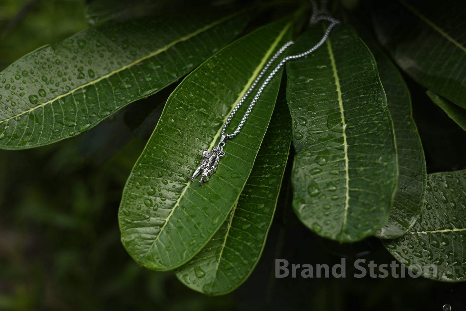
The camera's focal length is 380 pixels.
[request] How wide does the green leaf at (180, 147) measure?
Options: 4.6 cm | 8.1 cm
[reply] 8.1 cm
[request] What's the overall length of the hanuman figurine pendant at (209, 162)?
Options: 1.2 cm | 4.4 cm | 8.4 cm | 2.3 cm
[reply] 4.4 cm
[request] how long is the green leaf at (180, 147) actually, not in the image
Options: 152.5 cm | 79.8 cm | 41.8 cm | 21.9 cm
[reply] 21.9 cm
